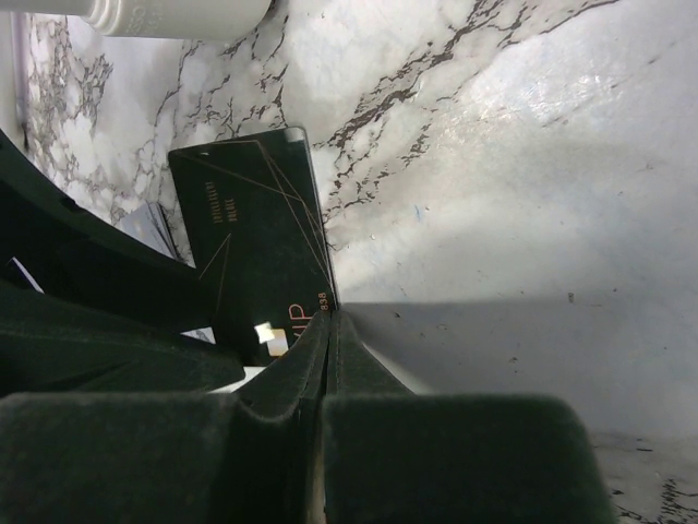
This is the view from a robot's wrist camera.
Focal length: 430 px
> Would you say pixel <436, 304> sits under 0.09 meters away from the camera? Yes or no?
no
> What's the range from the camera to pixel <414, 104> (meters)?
0.105 meters
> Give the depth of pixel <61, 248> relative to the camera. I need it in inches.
6.3 inches
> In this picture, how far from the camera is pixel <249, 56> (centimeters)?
14.2 centimeters
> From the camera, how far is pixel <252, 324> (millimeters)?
170 millimeters
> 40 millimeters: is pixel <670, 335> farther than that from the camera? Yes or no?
yes
